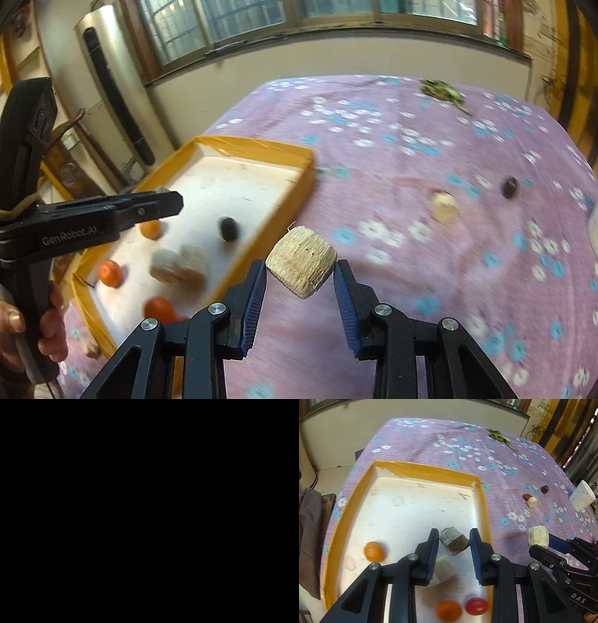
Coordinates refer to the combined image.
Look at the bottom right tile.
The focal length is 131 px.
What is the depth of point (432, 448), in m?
0.37
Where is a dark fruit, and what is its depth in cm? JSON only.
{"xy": [544, 489], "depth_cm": 34.4}
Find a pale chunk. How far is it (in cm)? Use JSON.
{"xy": [444, 570], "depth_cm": 15.1}
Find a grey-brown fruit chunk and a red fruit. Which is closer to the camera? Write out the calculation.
Grey-brown fruit chunk: pixel (454, 541), depth ≈ 10.5 cm
Red fruit: pixel (526, 496), depth ≈ 30.5 cm
Depths: 10.5 < 30.5
Closer: grey-brown fruit chunk
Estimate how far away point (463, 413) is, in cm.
103.6
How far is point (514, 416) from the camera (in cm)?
109.0
